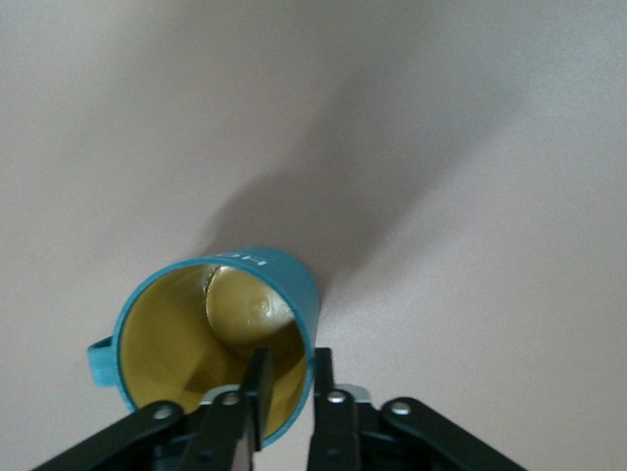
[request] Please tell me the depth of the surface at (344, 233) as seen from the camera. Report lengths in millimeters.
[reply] Depth: 242 mm.
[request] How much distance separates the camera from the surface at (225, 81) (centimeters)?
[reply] Maybe 24.1 cm.
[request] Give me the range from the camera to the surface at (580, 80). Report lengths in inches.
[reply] About 9.1 in.
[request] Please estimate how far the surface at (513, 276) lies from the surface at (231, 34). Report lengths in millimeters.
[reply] approx 236 mm
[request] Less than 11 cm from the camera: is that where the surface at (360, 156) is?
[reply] no
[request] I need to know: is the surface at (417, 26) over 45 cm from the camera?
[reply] no
